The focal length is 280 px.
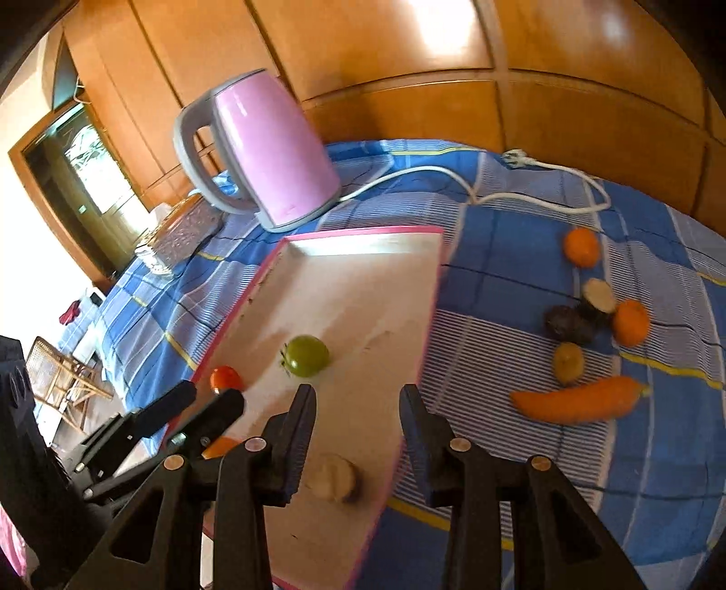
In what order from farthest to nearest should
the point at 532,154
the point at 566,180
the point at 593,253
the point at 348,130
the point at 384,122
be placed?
the point at 348,130 > the point at 384,122 > the point at 532,154 > the point at 566,180 > the point at 593,253

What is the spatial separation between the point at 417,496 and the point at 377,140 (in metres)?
0.490

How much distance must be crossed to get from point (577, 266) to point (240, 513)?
29.6 cm

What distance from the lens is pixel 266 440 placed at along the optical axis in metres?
0.077

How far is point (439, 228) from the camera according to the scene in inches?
9.27

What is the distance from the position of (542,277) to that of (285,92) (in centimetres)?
37.4

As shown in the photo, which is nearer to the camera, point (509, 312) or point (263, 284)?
point (509, 312)

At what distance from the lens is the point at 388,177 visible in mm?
373

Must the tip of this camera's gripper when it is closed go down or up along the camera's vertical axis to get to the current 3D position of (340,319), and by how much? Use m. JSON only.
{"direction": "up", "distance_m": 0.034}

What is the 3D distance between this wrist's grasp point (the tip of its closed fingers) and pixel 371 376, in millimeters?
70

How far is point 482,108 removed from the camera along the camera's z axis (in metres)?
0.301

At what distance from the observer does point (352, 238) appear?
11.03 inches

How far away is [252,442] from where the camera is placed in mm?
75

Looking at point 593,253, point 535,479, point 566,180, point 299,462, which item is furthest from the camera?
point 566,180

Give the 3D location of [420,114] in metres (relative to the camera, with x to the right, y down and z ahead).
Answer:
(0.102, -0.327, 0.355)

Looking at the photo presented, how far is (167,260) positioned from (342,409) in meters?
0.452

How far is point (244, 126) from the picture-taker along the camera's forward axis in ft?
0.868

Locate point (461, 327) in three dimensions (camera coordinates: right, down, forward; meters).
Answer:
(0.081, 0.008, 0.206)

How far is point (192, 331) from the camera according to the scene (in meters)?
0.304

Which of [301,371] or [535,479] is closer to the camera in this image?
[535,479]

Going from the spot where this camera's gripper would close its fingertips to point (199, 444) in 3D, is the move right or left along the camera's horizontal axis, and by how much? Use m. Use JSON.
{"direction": "left", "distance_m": 0.074}

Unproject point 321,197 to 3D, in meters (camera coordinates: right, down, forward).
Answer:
(-0.049, -0.166, 0.362)

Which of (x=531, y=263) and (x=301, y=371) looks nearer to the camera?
(x=301, y=371)

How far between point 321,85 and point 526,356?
52.2cm

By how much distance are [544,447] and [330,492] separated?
0.434ft

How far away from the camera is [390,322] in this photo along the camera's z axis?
223 millimetres

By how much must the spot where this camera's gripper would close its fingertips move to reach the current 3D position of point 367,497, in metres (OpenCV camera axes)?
(0.005, 0.073, 0.015)
